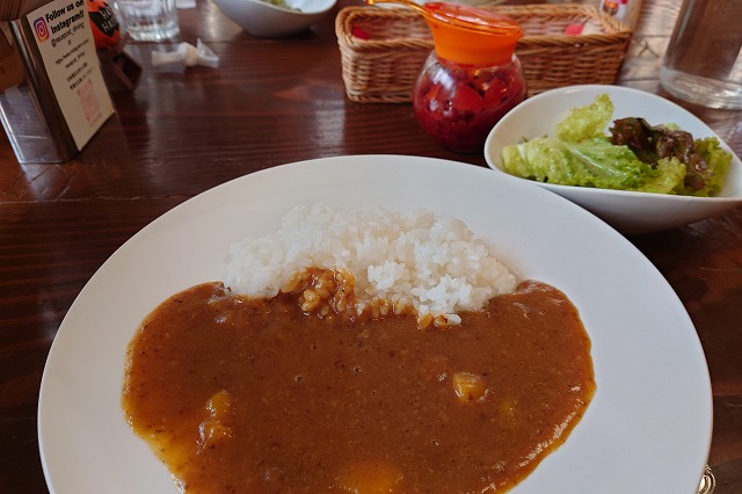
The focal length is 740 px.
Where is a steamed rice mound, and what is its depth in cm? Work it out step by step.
Position in the image: (376, 260)
Endpoints: (232, 248), (513, 276)
Span in pixels = sqrt((513 - 232)^2 + (276 - 248)^2) = 282 px
True span: about 14.6 cm
Distance = focal length * true span / span in pixels = 740 * 14.6 / 282 = 38.3 cm
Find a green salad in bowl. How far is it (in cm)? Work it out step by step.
Position in the image: (620, 155)
Endpoints: (507, 146), (729, 162)
Span in pixels = sqrt((729 - 507)^2 + (162 - 146)^2) = 223 px
True span: about 12.4 cm
Distance = focal length * true span / span in pixels = 740 * 12.4 / 223 = 41.1 cm
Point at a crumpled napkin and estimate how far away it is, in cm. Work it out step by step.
Position in the image: (187, 56)
Endpoints: (152, 56), (218, 57)
Span in pixels = sqrt((218 - 152)^2 + (57 - 56)^2) = 66 px
True span: about 5.2 cm
Distance = focal length * true span / span in pixels = 740 * 5.2 / 66 = 58.3 cm
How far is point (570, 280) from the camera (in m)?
0.371
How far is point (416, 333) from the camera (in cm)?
35.6
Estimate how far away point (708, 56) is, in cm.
52.6
